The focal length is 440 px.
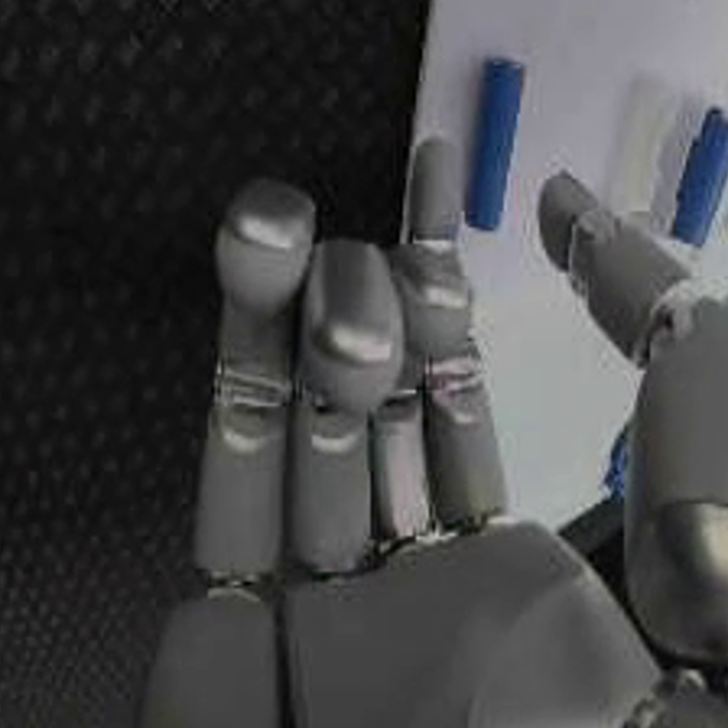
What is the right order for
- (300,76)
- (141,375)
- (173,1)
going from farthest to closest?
(141,375), (300,76), (173,1)

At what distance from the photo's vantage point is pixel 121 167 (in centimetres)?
12.4

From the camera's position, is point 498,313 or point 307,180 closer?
point 307,180

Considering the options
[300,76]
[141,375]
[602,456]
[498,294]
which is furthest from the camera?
[602,456]

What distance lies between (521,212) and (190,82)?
5.34 inches

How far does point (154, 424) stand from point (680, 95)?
0.909 feet

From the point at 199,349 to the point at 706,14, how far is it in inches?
10.57

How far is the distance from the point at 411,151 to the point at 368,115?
0.059 ft

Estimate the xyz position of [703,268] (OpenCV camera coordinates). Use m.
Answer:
(0.240, -0.050, 0.241)

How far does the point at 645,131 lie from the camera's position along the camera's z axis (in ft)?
0.55

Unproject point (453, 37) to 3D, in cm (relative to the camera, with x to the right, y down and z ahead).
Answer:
(2.6, -8.8, 12.7)

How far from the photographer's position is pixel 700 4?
136 millimetres

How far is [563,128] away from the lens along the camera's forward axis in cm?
15.7

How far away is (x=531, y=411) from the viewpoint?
0.25m

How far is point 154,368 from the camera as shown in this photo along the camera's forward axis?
16.2 centimetres

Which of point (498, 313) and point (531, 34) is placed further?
point (498, 313)

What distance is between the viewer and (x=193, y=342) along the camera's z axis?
163mm

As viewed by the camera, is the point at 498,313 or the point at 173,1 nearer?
the point at 173,1

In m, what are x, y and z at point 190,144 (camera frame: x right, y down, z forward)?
(-0.057, -0.051, 0.128)

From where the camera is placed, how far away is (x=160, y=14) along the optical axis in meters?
0.10

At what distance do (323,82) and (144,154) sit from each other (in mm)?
60

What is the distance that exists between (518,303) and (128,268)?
167 mm

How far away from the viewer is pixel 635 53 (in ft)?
0.48
